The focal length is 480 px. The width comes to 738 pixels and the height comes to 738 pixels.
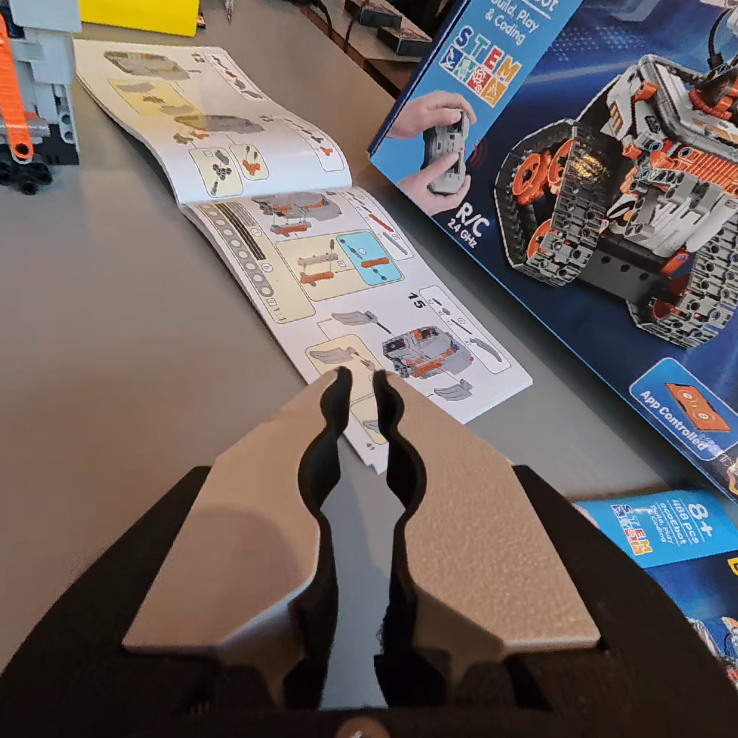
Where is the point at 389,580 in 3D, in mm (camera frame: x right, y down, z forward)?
(8, 82, 177)

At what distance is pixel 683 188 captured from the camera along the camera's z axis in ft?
0.795

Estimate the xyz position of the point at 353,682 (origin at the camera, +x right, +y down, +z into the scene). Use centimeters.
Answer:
(-0.5, 10.6, 15.1)

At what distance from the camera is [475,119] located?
296 millimetres

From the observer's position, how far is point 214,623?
2.50 inches

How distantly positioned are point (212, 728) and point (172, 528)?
37mm

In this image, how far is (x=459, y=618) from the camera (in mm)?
64

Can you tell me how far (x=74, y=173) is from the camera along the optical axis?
26.9cm

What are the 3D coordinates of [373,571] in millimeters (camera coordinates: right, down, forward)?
(2, 79, 178)

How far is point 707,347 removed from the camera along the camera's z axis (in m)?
0.238

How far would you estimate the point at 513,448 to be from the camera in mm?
243

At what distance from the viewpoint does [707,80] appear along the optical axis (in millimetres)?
237

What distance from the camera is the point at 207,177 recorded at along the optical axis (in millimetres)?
286

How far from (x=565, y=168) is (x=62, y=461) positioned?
27.6cm
